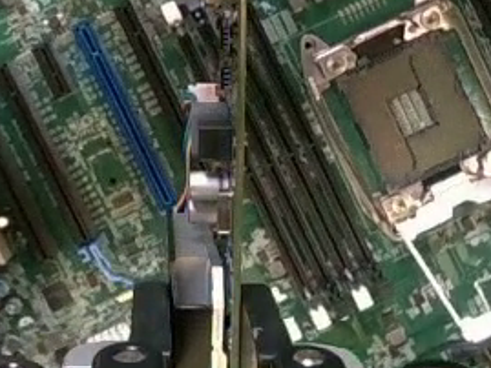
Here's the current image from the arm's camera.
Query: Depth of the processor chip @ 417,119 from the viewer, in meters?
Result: 0.320 m.
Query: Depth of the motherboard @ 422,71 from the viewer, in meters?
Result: 0.318 m.
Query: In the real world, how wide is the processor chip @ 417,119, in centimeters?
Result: 4.8 cm.
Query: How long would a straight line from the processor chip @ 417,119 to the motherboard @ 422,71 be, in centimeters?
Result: 2.1 cm.
